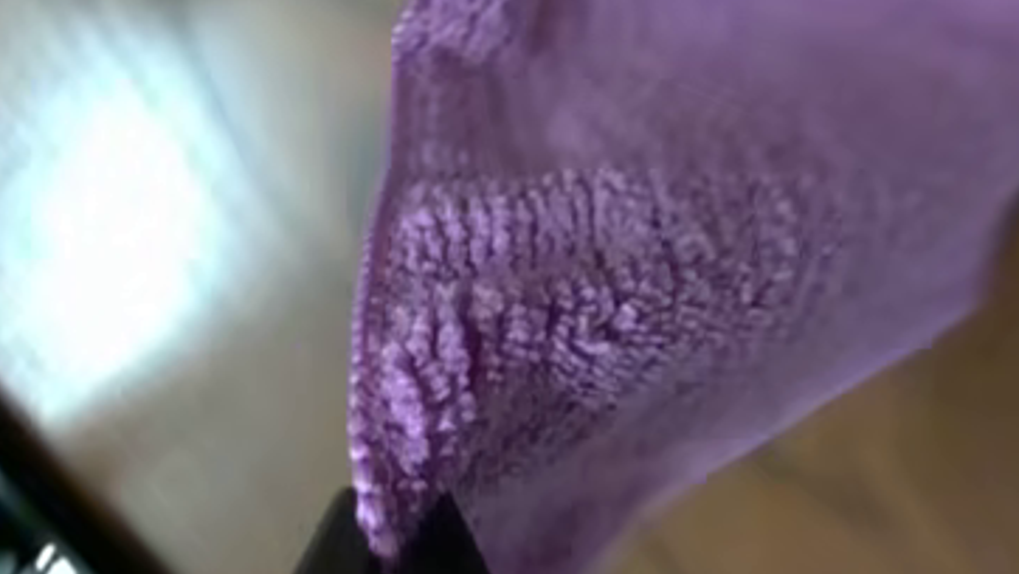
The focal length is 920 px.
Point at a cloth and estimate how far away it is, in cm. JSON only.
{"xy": [758, 32], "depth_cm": 25.0}
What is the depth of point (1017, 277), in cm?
26.1
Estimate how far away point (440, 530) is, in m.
0.080
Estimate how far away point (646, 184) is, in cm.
24.8
